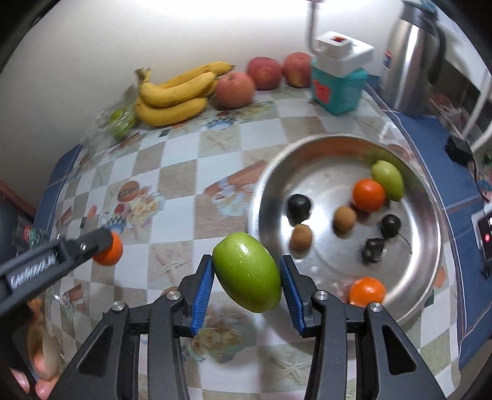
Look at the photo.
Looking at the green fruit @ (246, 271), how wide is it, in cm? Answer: Around 3.5 cm, I'd say.
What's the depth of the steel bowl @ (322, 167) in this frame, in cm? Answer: Estimated at 22.0 cm.
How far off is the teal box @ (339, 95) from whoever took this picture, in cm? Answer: It's roughly 22.5 cm from the lens.
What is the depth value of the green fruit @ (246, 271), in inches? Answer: That's 3.9 in.
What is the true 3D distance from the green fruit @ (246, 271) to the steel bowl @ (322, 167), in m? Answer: It's about 0.178 m.
